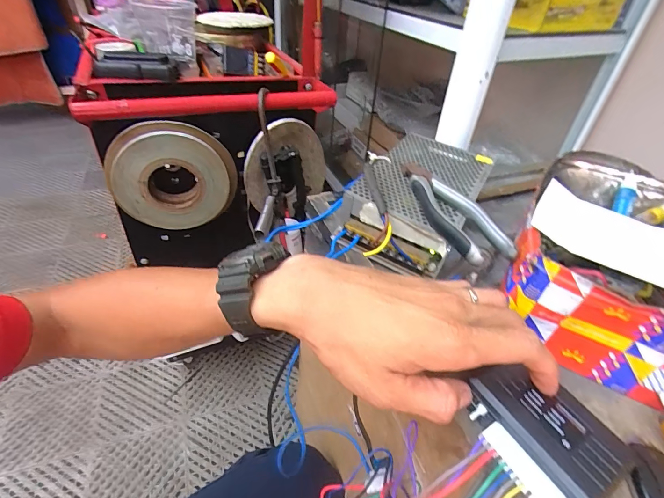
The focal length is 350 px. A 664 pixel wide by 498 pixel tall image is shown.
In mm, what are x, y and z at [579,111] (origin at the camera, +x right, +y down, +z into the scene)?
(436, -242, 624)

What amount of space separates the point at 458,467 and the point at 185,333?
0.662 ft

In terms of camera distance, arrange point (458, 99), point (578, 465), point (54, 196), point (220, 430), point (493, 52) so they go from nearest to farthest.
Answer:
point (578, 465) < point (493, 52) < point (458, 99) < point (220, 430) < point (54, 196)

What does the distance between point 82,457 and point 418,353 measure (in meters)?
0.937

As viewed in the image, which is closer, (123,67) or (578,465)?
(578,465)

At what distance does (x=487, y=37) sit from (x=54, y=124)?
83.39 inches

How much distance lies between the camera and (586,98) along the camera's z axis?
608 millimetres

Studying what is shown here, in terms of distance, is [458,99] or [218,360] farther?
[218,360]

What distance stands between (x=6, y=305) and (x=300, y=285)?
0.779 feet

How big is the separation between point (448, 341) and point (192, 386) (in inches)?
35.50

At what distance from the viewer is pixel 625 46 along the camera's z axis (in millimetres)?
539

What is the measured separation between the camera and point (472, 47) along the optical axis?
457mm

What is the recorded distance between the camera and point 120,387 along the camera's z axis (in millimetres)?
917

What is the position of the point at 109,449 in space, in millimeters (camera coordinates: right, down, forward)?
(-508, 457, 806)

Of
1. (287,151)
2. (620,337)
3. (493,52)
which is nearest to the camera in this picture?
(620,337)

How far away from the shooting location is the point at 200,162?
53.6 centimetres

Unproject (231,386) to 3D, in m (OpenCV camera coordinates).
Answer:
(-0.267, 0.365, 0.940)

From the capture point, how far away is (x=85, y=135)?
5.701 ft

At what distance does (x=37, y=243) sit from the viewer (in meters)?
1.345

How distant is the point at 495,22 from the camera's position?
16.75 inches

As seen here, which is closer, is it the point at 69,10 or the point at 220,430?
the point at 220,430

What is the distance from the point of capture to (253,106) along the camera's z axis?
0.485 m
